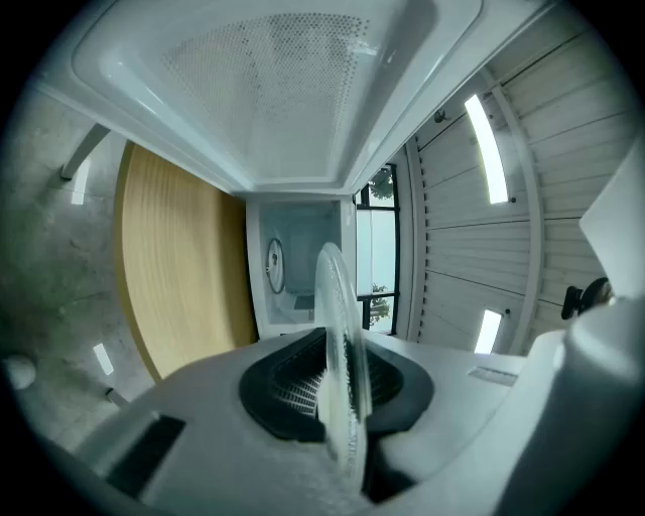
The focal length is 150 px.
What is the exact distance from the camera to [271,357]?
0.223ft

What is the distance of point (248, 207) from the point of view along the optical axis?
0.308 meters

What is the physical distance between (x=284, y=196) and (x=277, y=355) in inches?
11.97

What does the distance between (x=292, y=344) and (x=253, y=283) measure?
29.1cm

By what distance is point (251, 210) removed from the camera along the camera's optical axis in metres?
0.312

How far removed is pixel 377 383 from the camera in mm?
69

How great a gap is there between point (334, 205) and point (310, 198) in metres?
0.073

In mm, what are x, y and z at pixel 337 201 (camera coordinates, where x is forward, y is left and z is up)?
(337, -31, 130)

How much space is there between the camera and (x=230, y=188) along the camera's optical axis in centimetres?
20.8

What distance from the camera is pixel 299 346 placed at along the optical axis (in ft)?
0.272

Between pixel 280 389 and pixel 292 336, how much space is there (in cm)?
3.7

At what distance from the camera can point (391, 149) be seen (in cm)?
12.9

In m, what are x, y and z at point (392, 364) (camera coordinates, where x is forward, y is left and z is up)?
(0.061, -0.033, -0.052)

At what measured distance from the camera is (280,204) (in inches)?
13.55

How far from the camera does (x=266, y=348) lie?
0.076m

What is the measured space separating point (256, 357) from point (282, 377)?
0.017 m

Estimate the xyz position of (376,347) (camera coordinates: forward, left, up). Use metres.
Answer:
(0.079, -0.031, -0.052)
